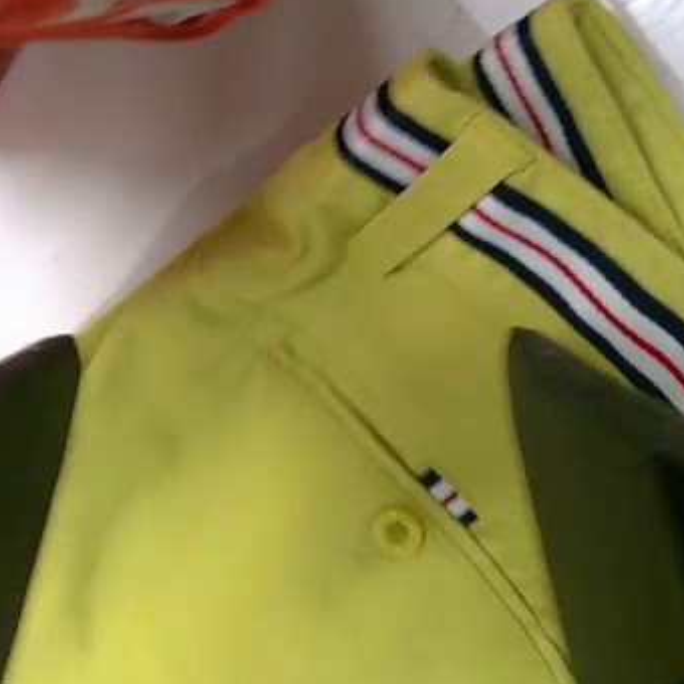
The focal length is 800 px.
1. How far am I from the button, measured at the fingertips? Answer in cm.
10.8 centimeters
